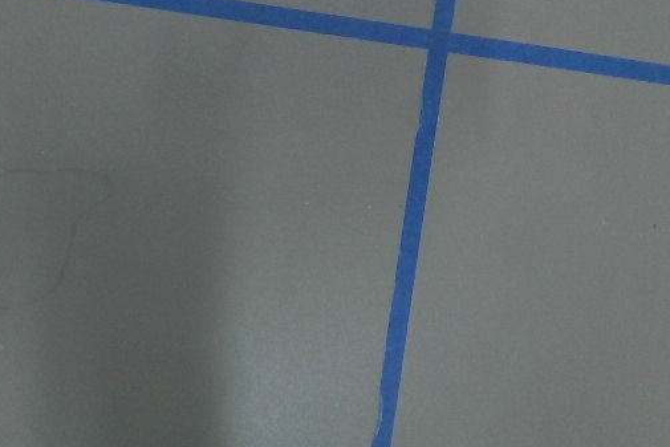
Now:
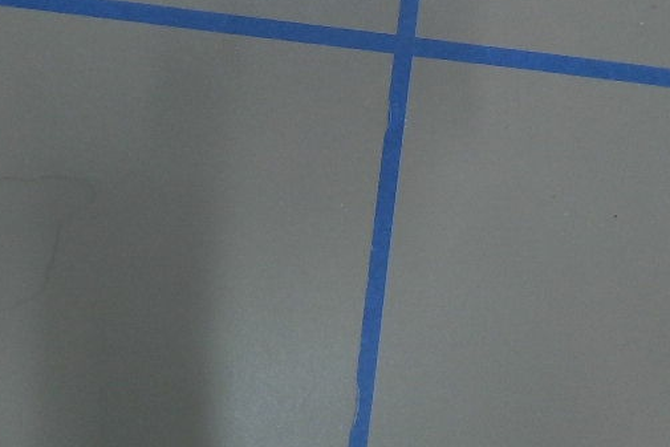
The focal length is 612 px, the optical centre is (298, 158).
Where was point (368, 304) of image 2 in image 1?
[394, 310]
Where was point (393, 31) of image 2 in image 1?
[428, 25]
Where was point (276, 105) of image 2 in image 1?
[303, 100]
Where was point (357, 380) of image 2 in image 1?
[381, 388]
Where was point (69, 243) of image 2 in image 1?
[84, 240]
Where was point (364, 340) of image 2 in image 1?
[389, 347]
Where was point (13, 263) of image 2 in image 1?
[25, 259]
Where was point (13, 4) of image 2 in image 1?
out of view
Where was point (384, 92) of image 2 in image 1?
[416, 89]
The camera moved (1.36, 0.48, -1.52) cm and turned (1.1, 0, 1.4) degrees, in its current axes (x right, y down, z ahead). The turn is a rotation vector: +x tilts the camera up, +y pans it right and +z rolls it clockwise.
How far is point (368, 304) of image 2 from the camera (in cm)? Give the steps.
Match in image 1: (394, 310)
Lens distortion: small
Corrected for the turn = (394, 310) rotated by (-1.1, 0, -1.4) degrees = (398, 320)
Shift in x = 398 - 368 = 30 px
Pixels from centre = 398 - 298 = 100 px
Depth = (focal length * move right - pixels from centre * move ahead) / shift = (612 * 1.36 - 100 * (-1.52)) / 30 = (832.32 - (-152)) / 30 = 984.32 / 30 = 32.8 cm
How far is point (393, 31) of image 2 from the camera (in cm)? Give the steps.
Match in image 1: (428, 25)
Lens distortion: small
Corrected for the turn = (428, 25) rotated by (-1.1, 0, -1.4) degrees = (424, 34)
Shift in x = 424 - 393 = 31 px
Pixels from centre = 424 - 298 = 126 px
Depth = (focal length * move right - pixels from centre * move ahead) / shift = (612 * 1.36 - 126 * (-1.52)) / 31 = (832.32 - (-191.52)) / 31 = 1023.84 / 31 = 33.0 cm
